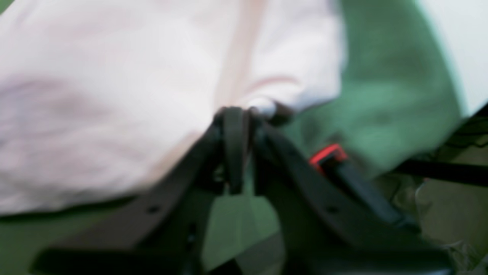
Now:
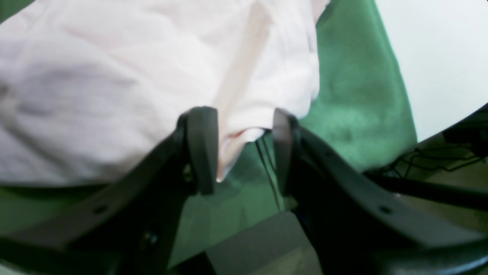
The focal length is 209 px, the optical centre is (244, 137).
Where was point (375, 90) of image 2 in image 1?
[411, 60]
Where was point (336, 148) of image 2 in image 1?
[369, 134]
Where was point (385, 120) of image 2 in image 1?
[426, 94]
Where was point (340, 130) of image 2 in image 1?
[373, 112]
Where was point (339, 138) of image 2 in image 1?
[371, 121]
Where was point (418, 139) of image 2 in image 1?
[467, 113]
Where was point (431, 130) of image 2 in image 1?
[481, 100]
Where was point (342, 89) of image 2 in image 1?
[371, 63]
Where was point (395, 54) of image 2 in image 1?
[431, 14]
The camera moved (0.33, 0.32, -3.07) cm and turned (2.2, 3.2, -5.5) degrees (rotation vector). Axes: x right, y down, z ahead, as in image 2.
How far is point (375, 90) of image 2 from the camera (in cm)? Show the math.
In image 1: (411, 60)
Lens distortion: small
Without the rotation = (411, 60) rotated by (-2.2, -3.2, 5.5) degrees = (397, 87)
Shift in x = 397 - 375 = 22 px
Pixels from centre = 397 - 244 = 153 px
Depth = (focal length · move right - pixels from centre · move ahead) / shift = (209 · 0.33 - 153 · (-3.07)) / 22 = (68.97 - (-469.71)) / 22 = 538.68 / 22 = 24.5 cm
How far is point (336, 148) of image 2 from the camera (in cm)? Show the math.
In image 1: (369, 134)
Lens distortion: small
Without the rotation = (369, 134) rotated by (-2.2, -3.2, 5.5) degrees = (353, 153)
Shift in x = 353 - 336 = 17 px
Pixels from centre = 353 - 244 = 109 px
Depth = (focal length · move right - pixels from centre · move ahead) / shift = (209 · 0.33 - 109 · (-3.07)) / 17 = (68.97 - (-334.63)) / 17 = 403.6 / 17 = 23.7 cm
